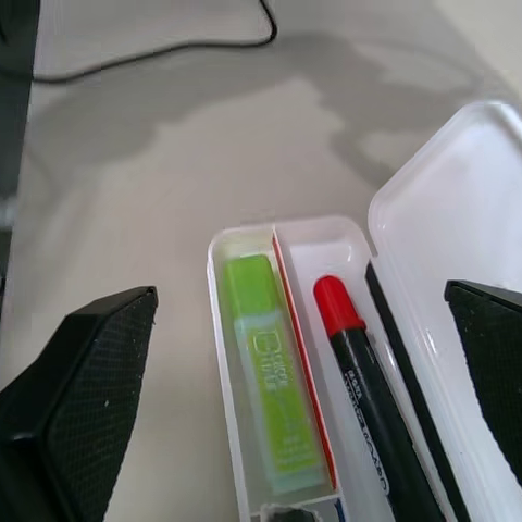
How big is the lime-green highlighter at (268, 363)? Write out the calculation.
Physical span: about 11.0 cm
Opposite edges: (242, 258), (300, 489)
Span in pixels = sqrt((300 - 242)^2 + (489 - 258)^2) = 238 px
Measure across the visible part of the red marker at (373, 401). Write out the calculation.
Physical span: about 1.7 cm
Opposite edges: (355, 409), (391, 394)
Span in pixels = sqrt((391 - 355)^2 + (409 - 394)^2) = 39 px
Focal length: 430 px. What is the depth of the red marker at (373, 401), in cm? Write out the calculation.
Distance = focal length * physical span / span in pixels = 430 * 1.7 / 39 = 18.7 cm
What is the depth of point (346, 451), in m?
0.189
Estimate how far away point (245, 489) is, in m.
0.177
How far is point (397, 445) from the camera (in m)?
0.177
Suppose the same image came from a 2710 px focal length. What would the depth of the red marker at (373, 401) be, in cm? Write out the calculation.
Distance = focal length * physical span / span in pixels = 2710 * 1.7 / 39 = 118.1 cm
